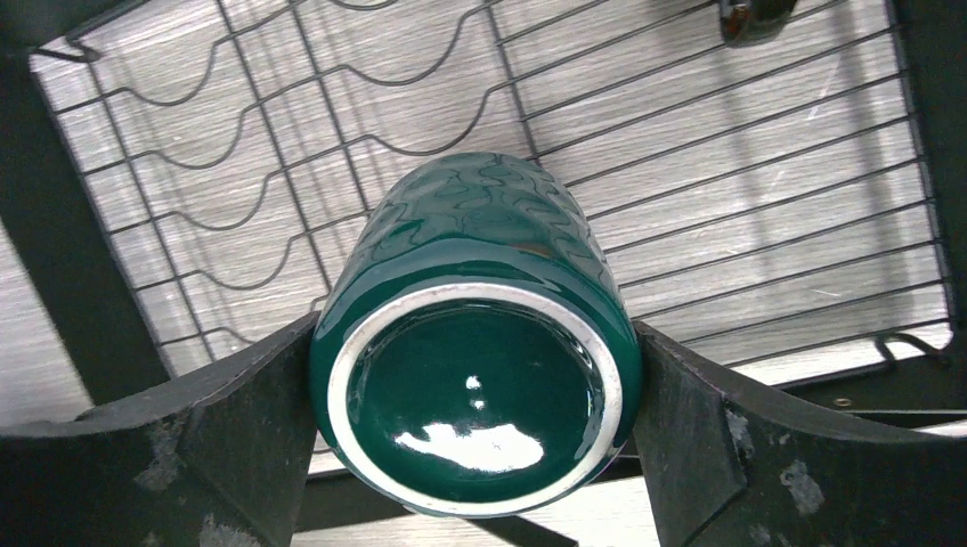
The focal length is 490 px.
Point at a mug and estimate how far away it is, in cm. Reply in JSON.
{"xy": [474, 358], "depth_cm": 10.7}
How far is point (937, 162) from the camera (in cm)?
20.7
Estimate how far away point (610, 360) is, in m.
0.10
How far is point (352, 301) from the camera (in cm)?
10.5
